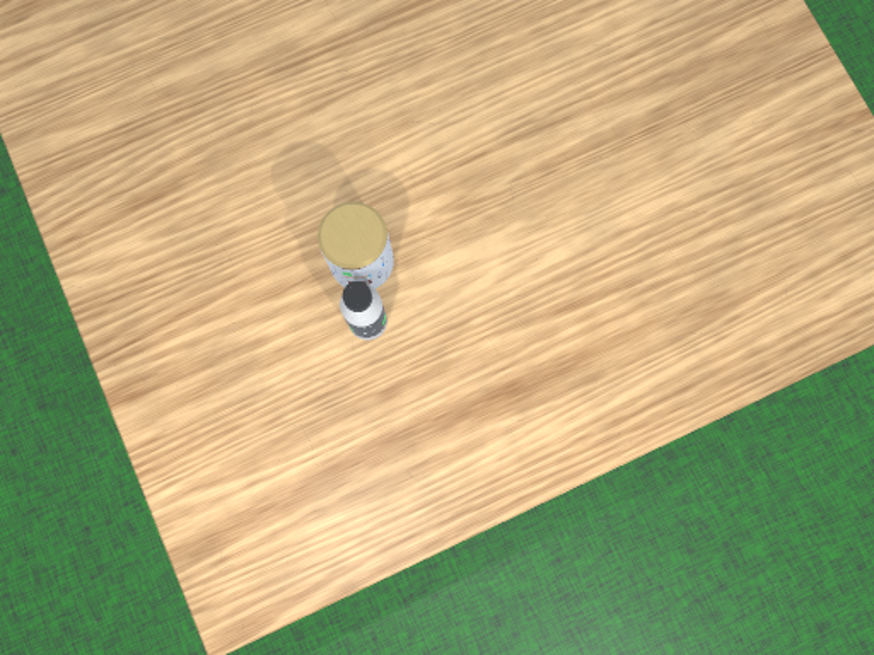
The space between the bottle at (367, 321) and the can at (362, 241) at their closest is 1.2 centimeters.
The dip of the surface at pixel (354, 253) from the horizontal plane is 0 deg.
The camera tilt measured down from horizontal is 78 deg.
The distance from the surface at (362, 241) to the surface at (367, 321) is 8.5 centimeters.
